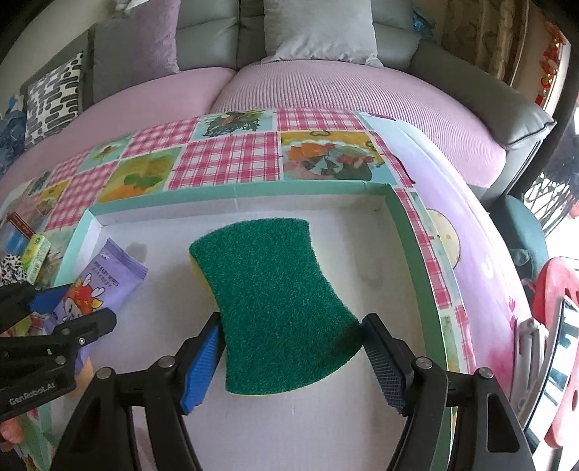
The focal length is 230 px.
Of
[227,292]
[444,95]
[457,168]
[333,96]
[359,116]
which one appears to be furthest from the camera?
[444,95]

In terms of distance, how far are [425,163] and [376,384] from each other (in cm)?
25.5

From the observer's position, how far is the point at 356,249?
0.166 meters

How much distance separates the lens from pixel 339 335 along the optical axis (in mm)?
103

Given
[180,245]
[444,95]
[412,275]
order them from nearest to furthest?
[412,275] → [180,245] → [444,95]

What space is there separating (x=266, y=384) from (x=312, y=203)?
0.450 ft

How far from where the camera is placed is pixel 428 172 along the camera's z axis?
0.235m

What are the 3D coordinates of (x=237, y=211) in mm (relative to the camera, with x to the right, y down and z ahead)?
(-43, -20, 189)

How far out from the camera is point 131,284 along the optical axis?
0.470 ft

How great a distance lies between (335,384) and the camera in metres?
0.113

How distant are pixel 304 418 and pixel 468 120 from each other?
70.4cm

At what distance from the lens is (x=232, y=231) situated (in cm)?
12.9

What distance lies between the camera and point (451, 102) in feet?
1.532

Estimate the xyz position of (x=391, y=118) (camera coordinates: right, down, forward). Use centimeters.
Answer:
(17.8, -21.1, 34.8)

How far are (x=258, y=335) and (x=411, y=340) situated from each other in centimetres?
9.5

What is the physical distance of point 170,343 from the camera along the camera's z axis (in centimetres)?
12.8

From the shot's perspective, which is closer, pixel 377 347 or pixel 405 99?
pixel 377 347

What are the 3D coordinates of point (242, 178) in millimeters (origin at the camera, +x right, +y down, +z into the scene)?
(-47, -58, 228)

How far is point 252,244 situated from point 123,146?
351mm

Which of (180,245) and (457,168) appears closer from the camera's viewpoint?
(180,245)

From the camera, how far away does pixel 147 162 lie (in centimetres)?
26.2

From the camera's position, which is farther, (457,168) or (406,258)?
(457,168)

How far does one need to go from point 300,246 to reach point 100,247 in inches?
7.95
